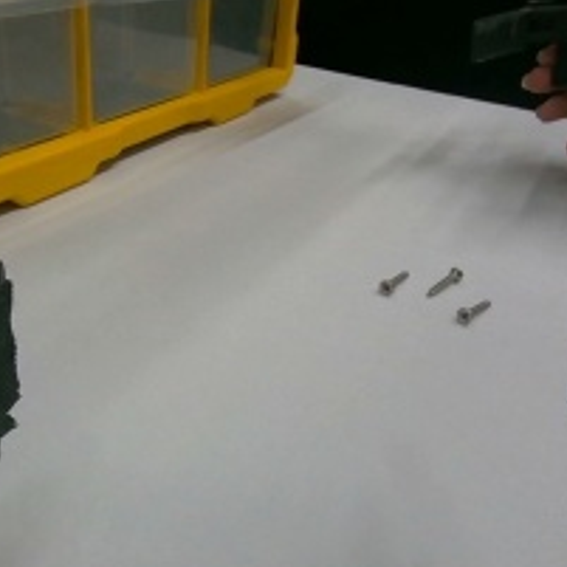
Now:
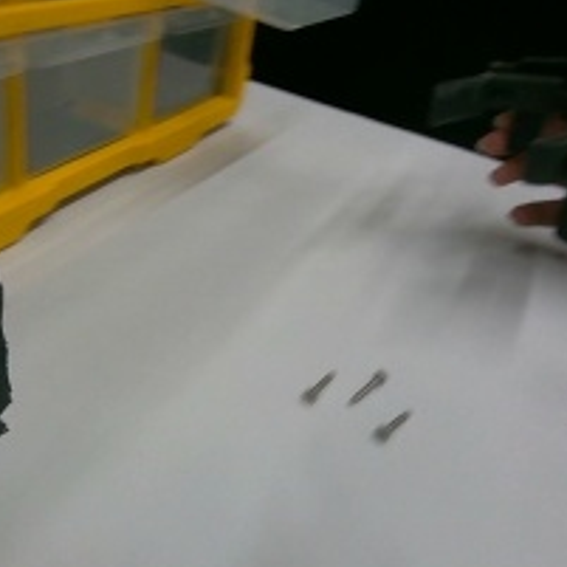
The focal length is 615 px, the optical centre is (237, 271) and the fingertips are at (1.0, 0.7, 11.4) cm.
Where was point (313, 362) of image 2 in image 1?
[385, 264]
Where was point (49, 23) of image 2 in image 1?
out of view
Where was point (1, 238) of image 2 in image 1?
[73, 175]
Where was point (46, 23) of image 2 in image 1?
out of view
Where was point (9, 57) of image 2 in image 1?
out of view
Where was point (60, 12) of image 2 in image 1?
out of view
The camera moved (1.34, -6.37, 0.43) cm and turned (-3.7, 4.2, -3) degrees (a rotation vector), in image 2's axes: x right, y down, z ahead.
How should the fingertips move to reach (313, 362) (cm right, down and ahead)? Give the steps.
In image 1: (385, 264)
Lens distortion: small
Corrected for the turn = (385, 264) rotated by (3.7, -4.2, 3) degrees = (340, 231)
Disparity in y = 231 - 362 = -131 px
Pixels from centre = 231 - 271 = -40 px
Depth = (focal length * move down - pixels from centre * move ahead) / disparity = (615 * (-6.37) - (-40) * 0.43) / (-131) = (-3917.55 - (-17.2)) / (-131) = -3900.35 / (-131) = 29.8 cm
Right of the camera = (x - centre x) * depth / focal length = (313 - 237) * 29.8 / 615 = 3.7 cm
Down from the camera = (y - centre y) * depth / focal length = (362 - 271) * 29.8 / 615 = 4.4 cm
From the fingertips = (right, down, depth) - fingertips = (3.7, 4.4, 29.8) - (1.0, 0.7, 11.4) = (2.7, 3.7, 18.4) cm
Is that point where the fingertips would close? no
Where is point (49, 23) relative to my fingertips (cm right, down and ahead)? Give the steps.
In image 1: out of view, so can't triangulate
Estimated depth ≈ 30.7 cm
Right of the camera ≈ -9.5 cm
Down from the camera ≈ -12.5 cm
From the fingertips = (right, down, depth) - fingertips = (-9.5, -12.5, 30.7) - (1.0, 0.7, 11.4) = (-10.5, -13.2, 19.3) cm
Is that point where the fingertips would close? no
